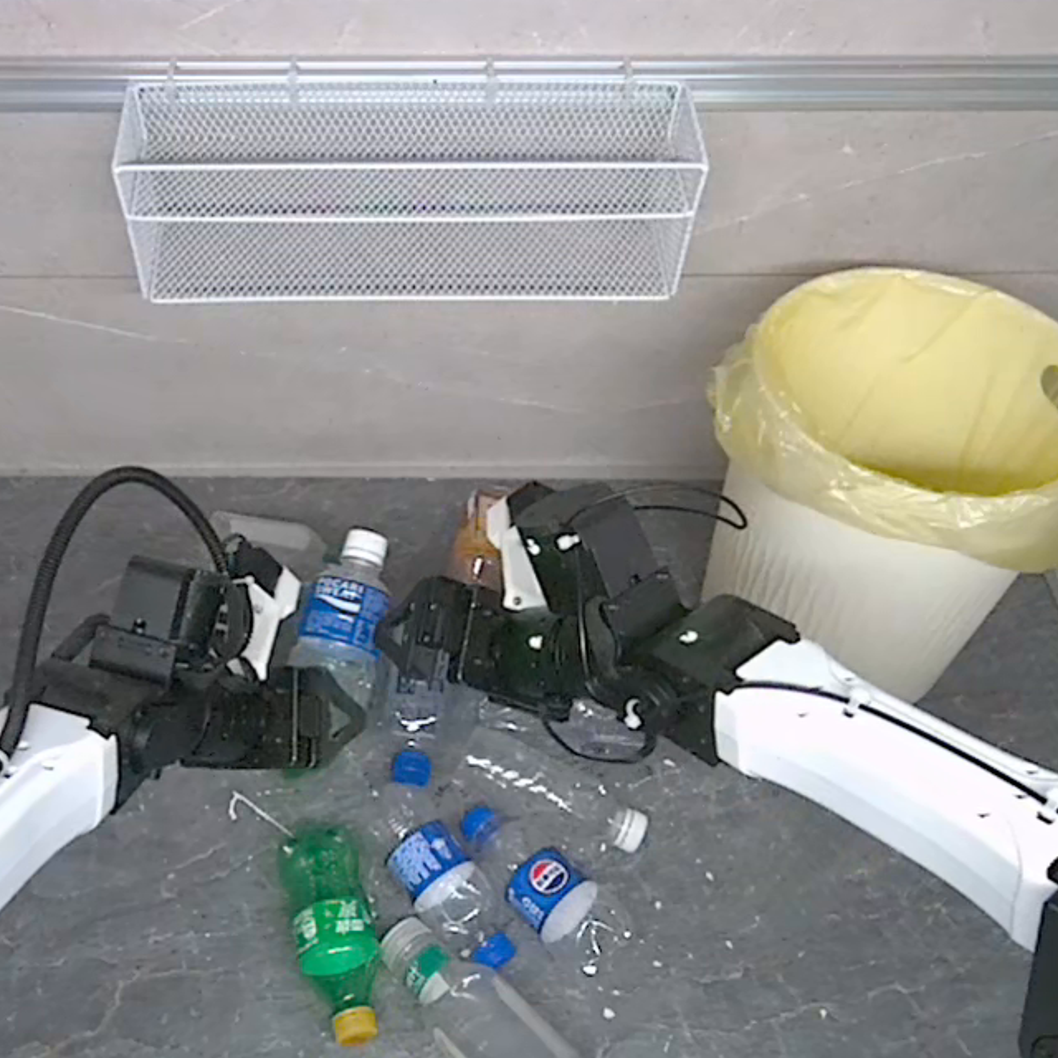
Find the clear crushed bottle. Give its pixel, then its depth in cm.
(549, 792), 94.7 cm
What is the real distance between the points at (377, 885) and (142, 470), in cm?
40.2
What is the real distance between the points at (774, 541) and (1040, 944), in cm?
49.4
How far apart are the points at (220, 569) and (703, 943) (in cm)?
48.7
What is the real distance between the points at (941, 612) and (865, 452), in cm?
23.1
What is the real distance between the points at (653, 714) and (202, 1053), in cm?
45.4
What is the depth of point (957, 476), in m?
1.051
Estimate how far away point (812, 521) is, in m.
0.866
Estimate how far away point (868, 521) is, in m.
0.835
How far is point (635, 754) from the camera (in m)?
0.717
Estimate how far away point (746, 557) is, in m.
0.977
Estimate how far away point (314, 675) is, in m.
0.800
